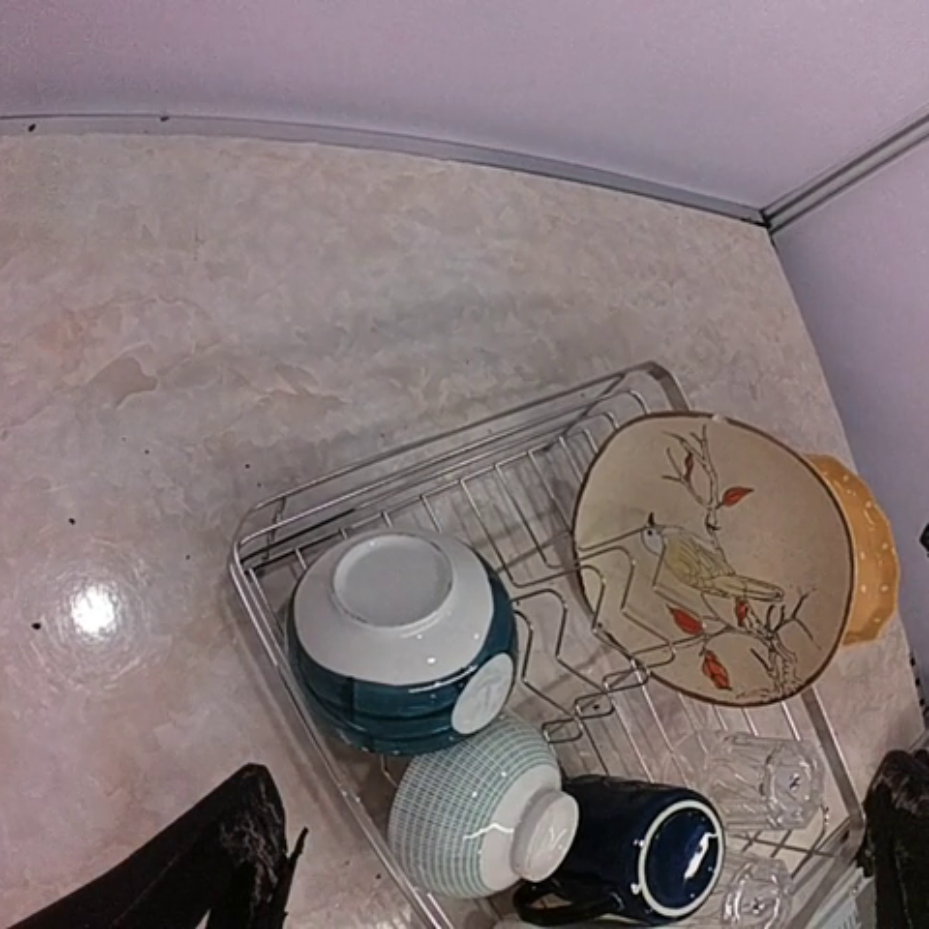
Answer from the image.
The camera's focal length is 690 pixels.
- L/R offset to the cream plate at (x=715, y=540) from the tips?
A: left 9.4 cm
B: right 9.4 cm
- B
- How far do I shift left or right to line up with the dish rack at (x=492, y=482)?
A: right 5.0 cm
B: left 5.0 cm
- B
- How far must you still advance to be level with the dish rack at (x=492, y=482)?
A: 36.0 cm
B: 17.4 cm
- A
